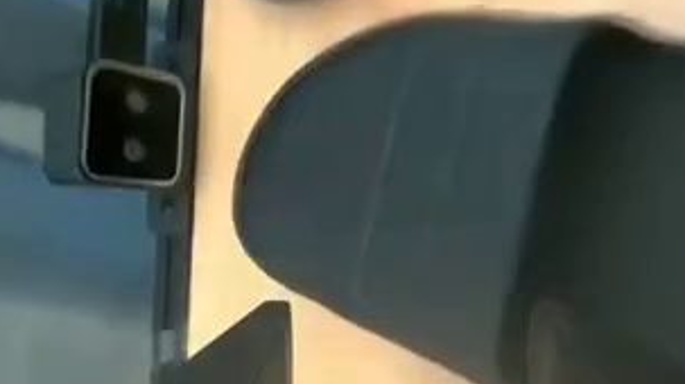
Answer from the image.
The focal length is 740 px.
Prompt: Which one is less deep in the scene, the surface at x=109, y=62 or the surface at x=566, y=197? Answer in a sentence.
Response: Between the surface at x=109, y=62 and the surface at x=566, y=197, the one closer to the camera is the surface at x=566, y=197.

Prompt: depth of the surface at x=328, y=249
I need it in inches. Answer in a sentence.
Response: The z-distance from the camera to the surface at x=328, y=249 is 8.2 inches.

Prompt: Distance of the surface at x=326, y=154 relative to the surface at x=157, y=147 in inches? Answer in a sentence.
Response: The real-world distance between the surface at x=157, y=147 and the surface at x=326, y=154 is approximately 3.6 inches.

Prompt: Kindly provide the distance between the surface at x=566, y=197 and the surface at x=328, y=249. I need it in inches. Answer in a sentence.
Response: distance from the surface at x=566, y=197 to the surface at x=328, y=249 is roughly 2.7 inches

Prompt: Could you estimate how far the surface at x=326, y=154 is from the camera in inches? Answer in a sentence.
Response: The estimated depth of the surface at x=326, y=154 from the camera is 8.4 inches.

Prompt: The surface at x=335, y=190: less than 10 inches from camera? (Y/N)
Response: Y.

